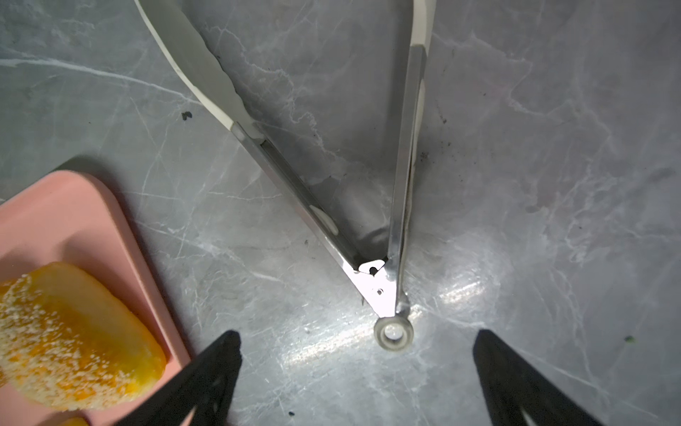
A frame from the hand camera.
<question>How far to go forward till I'm level with the pink tray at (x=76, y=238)?</question>
<answer>Approximately 96 mm</answer>
<question>Which way should I jog the tool to line it up with the pink tray, left or right?</question>
<answer>Left</answer>
